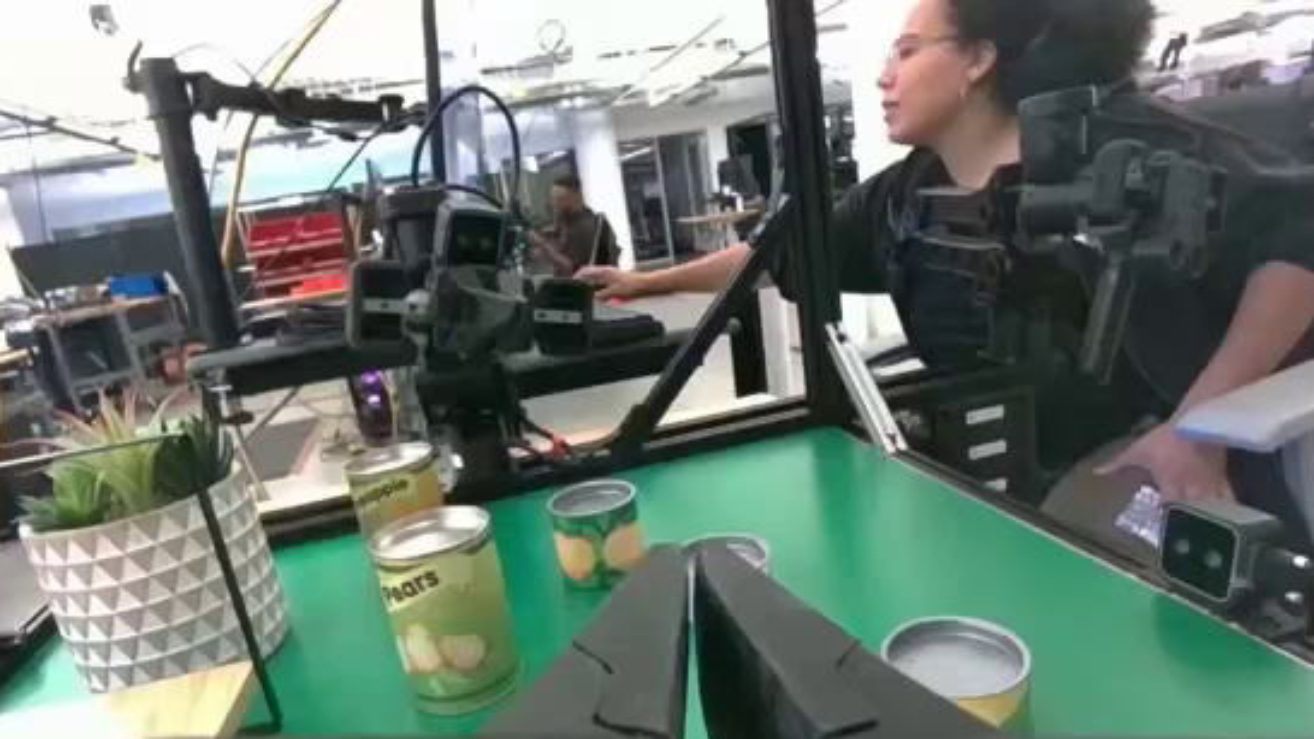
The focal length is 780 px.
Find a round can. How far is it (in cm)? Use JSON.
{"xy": [431, 550], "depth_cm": 40.4}
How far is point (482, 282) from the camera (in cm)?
58.3
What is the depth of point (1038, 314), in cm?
79.3
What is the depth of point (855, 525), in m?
0.581
